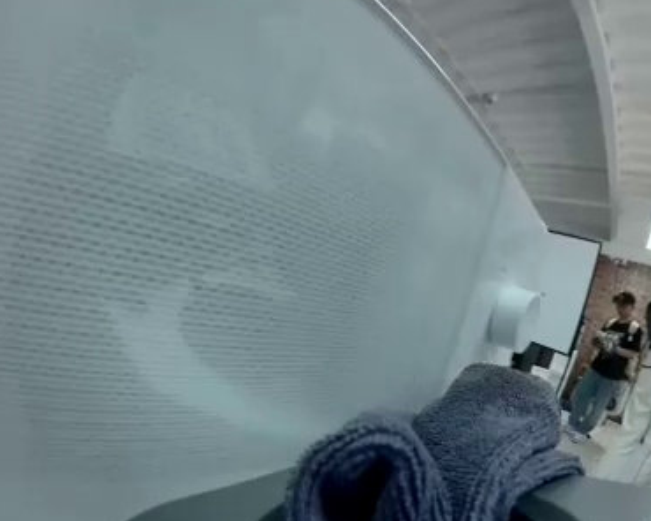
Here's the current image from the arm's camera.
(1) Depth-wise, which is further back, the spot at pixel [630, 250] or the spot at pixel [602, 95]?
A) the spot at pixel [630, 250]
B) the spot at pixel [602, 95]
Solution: A
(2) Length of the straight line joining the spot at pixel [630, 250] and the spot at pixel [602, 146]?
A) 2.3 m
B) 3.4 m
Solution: A
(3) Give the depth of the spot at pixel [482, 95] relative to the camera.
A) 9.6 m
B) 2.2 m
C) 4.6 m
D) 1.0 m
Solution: B
